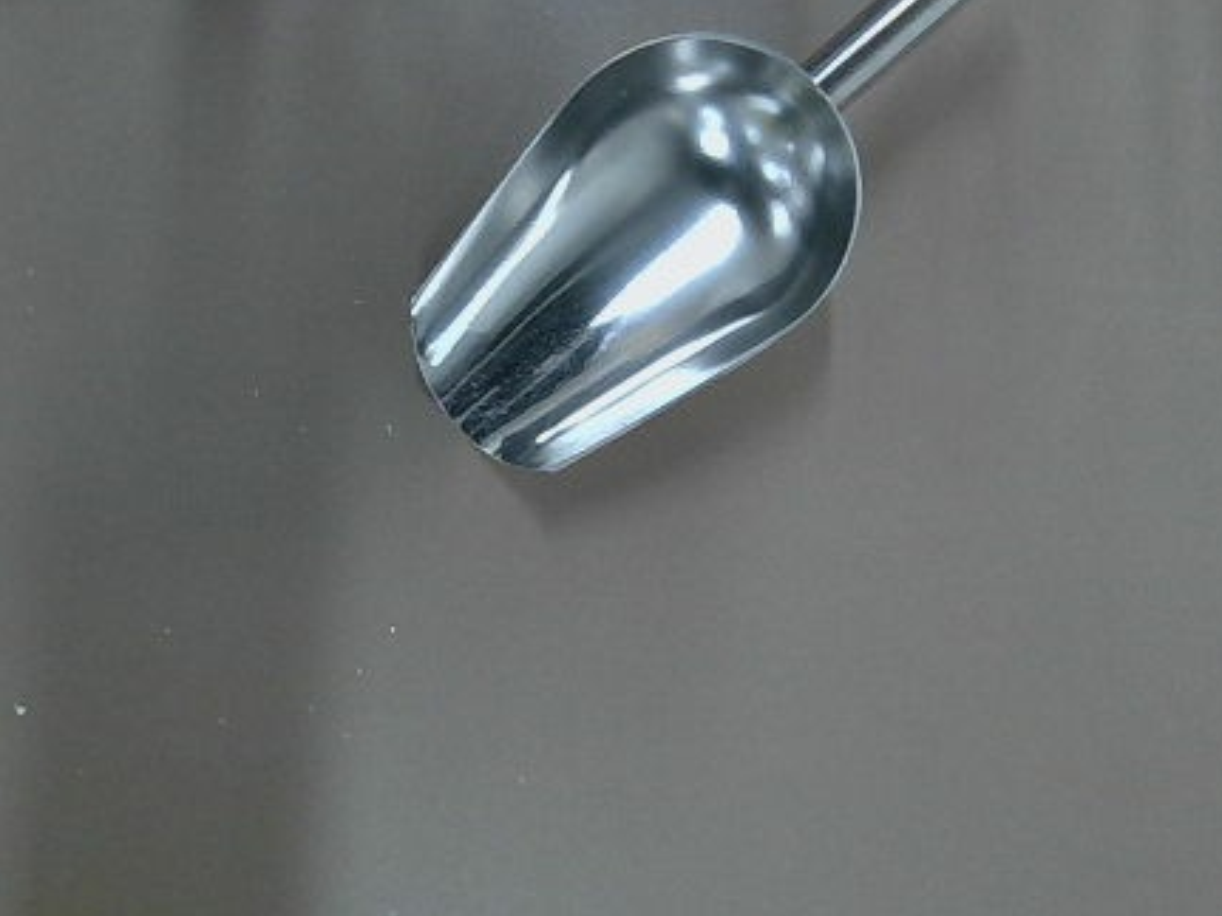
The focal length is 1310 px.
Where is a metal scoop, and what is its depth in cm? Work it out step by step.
Position in the image: (664, 231)
Edges: (654, 43), (850, 239)
Span in pixels = √((850 - 654)² + (239 - 43)²) = 277 px
Actual span ≈ 8.3 cm
Distance from the camera = focal length × actual span / span in pixels = 1310 × 8.3 / 277 = 39.3 cm
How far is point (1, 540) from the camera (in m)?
0.411
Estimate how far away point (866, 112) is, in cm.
43.0
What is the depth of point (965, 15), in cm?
43.4
